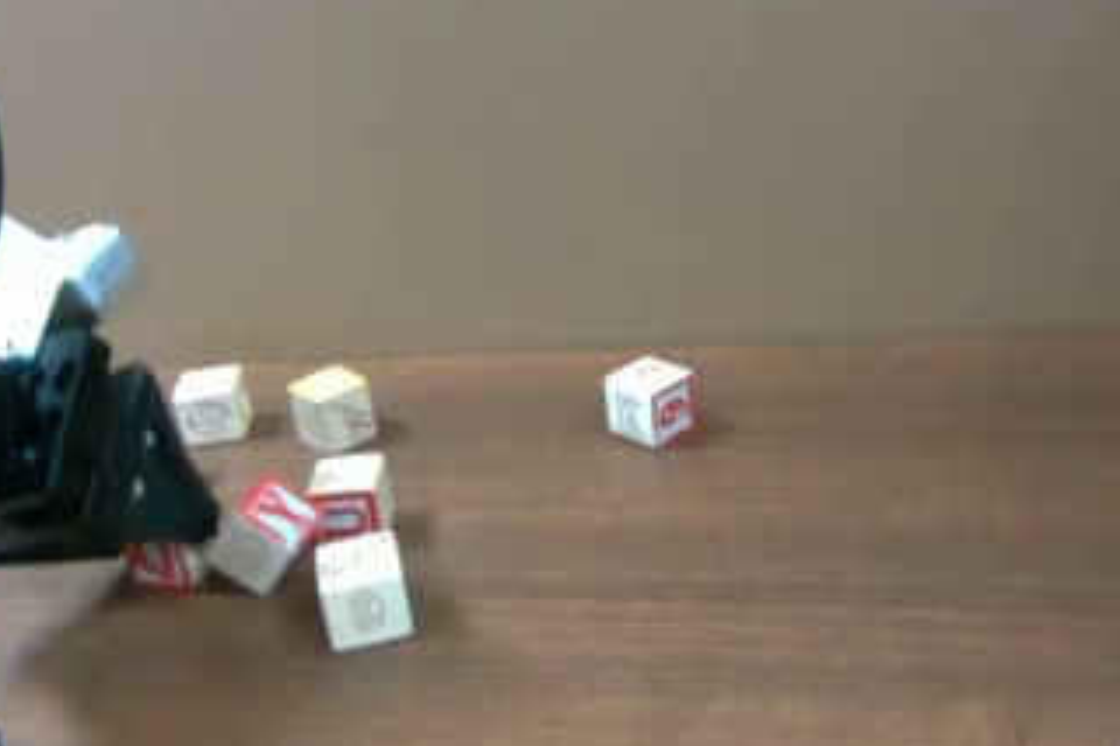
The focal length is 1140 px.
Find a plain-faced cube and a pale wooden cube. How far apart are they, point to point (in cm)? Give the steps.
Plain-faced cube: at (649, 390), depth ≈ 52.2 cm
Pale wooden cube: at (337, 422), depth ≈ 55.6 cm
Gap in the image plane ≈ 15.0 cm
Depth gap = 55.6 - 52.2 = 3.4 cm
Distance = sqrt(gap in the image plane^2 + depth gap^2) = sqrt(15.0^2 + 3.4^2) = 15.4 cm
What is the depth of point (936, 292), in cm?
60.7
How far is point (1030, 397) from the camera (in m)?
0.540
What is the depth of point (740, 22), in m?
0.559
